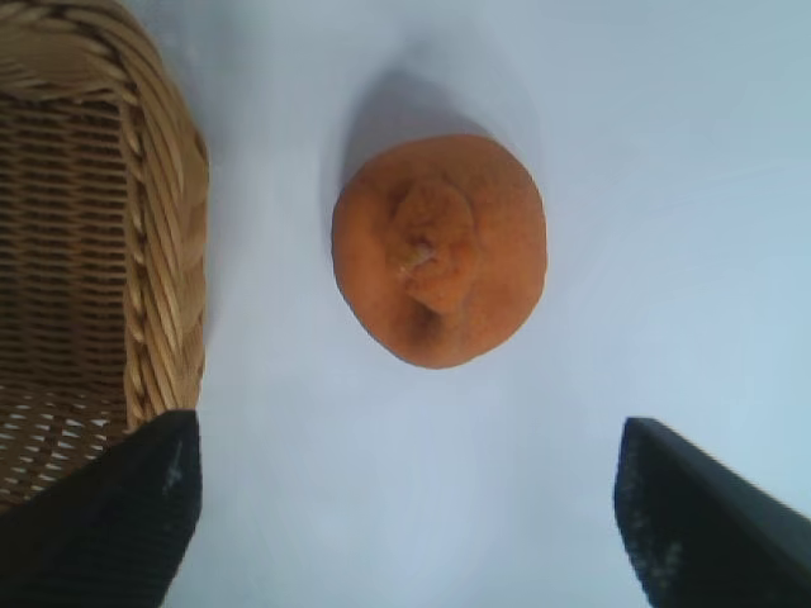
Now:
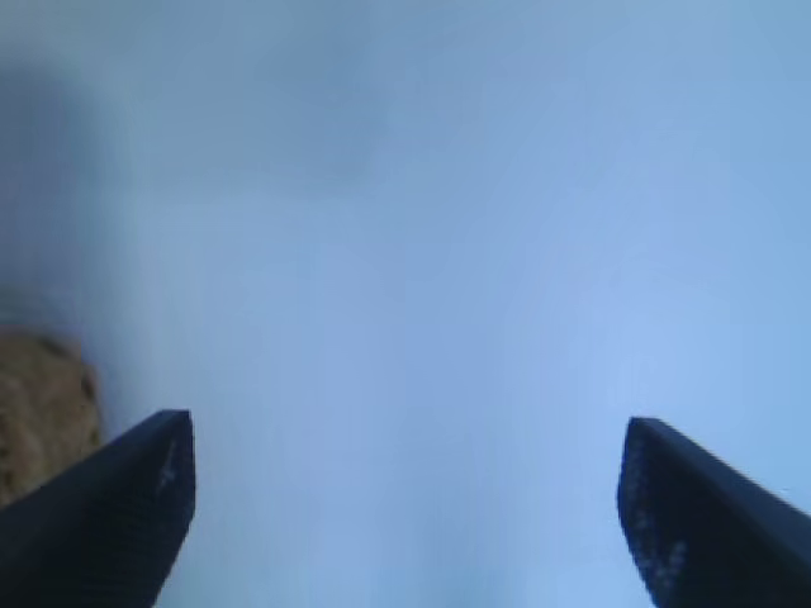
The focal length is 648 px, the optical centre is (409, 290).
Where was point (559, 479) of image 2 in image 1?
[693, 363]
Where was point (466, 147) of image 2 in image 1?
out of view
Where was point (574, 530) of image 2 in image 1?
[697, 421]
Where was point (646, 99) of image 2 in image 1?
out of view
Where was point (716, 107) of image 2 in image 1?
out of view
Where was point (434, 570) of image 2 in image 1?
[532, 439]
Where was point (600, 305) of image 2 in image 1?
[787, 170]
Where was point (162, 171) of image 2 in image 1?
out of view
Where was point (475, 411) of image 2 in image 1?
[616, 270]
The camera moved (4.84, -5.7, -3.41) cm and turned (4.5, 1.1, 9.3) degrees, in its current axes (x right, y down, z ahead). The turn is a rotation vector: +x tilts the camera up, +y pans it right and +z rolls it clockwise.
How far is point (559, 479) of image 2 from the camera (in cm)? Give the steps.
Match in image 1: (693, 363)
Lens distortion: small
Corrected for the turn = (693, 363) rotated by (-4.5, -1.1, -9.3) degrees = (693, 368)
Disparity in x = 693 - 559 = 134 px
Pixels from centre = 693 - 409 = 284 px
Depth = (focal length * move right - pixels from centre * move ahead) / disparity = (648 * 4.84 - 284 * (-3.41)) / 134 = (3136.32 - (-968.44)) / 134 = 4104.76 / 134 = 30.6 cm
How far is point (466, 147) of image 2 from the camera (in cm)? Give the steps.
Match in image 1: out of view, so can't triangulate
Depth by eye: about 28.6 cm
